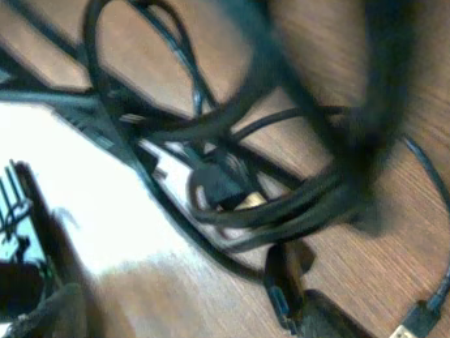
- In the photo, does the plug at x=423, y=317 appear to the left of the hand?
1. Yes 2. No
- 2
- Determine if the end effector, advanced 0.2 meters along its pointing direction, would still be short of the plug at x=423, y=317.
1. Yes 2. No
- 2
